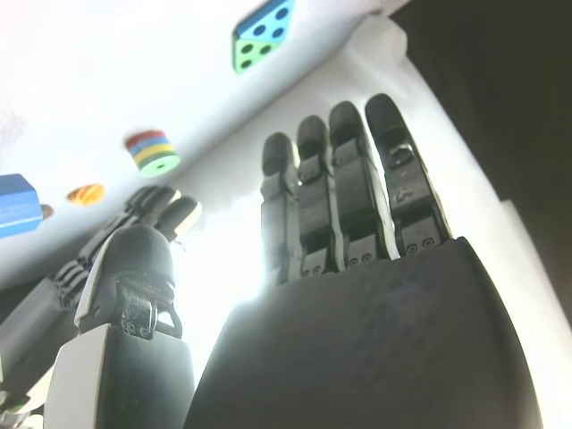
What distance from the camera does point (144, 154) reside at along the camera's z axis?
0.325 m
